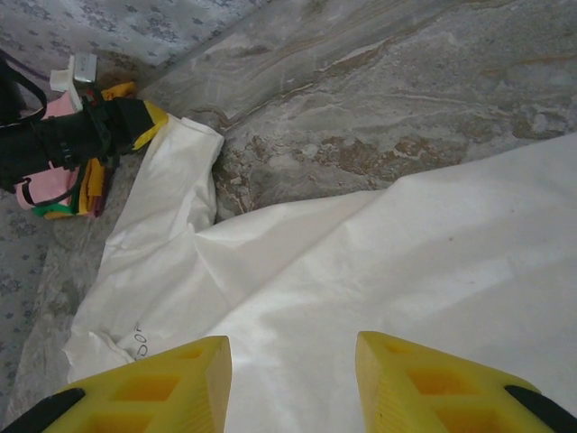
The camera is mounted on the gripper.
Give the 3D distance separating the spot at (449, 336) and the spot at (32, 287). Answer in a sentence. The spot at (449, 336) and the spot at (32, 287) sit about 80.8 cm from each other.
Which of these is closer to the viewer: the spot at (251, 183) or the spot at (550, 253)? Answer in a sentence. Of the spot at (251, 183) and the spot at (550, 253), nearest the camera position is the spot at (550, 253).
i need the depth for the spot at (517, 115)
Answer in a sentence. The camera sees the spot at (517, 115) at a depth of 21.2 cm.
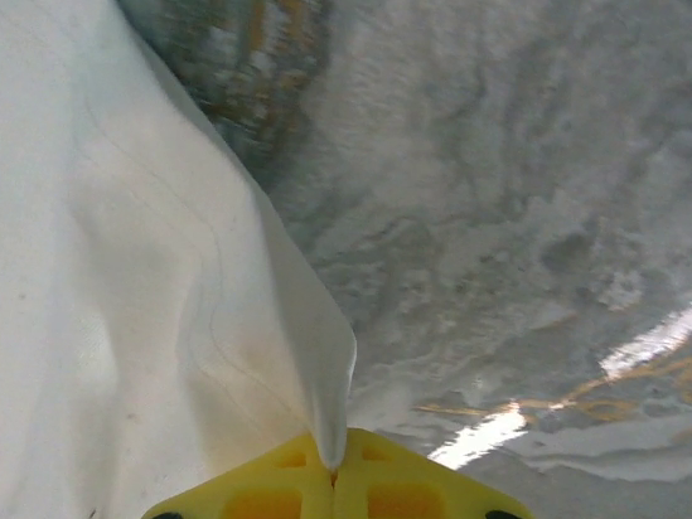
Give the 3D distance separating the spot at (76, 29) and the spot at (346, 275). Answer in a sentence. The spot at (76, 29) and the spot at (346, 275) sit about 9.1 cm from each other.
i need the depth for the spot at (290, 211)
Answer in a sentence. The camera sees the spot at (290, 211) at a depth of 12.0 cm.
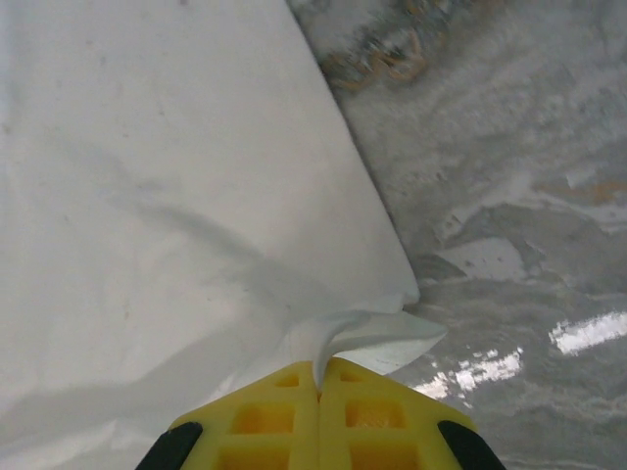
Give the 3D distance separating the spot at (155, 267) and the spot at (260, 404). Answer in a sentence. The spot at (155, 267) and the spot at (260, 404) sit about 19.4 cm from each other.
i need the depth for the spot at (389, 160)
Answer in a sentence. The camera sees the spot at (389, 160) at a depth of 17.9 cm.
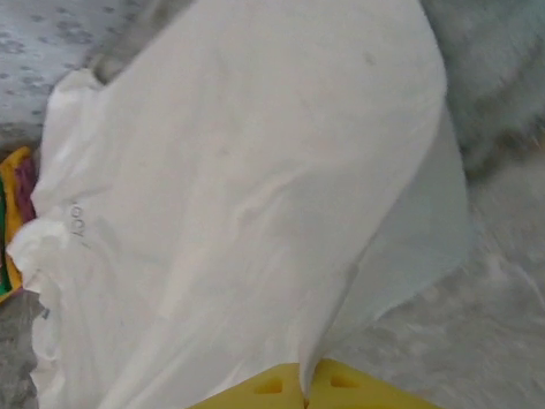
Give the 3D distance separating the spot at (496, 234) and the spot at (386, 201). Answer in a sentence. The spot at (496, 234) and the spot at (386, 201) sit about 7.6 cm from each other.
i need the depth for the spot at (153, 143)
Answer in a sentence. The camera sees the spot at (153, 143) at a depth of 52.5 cm.
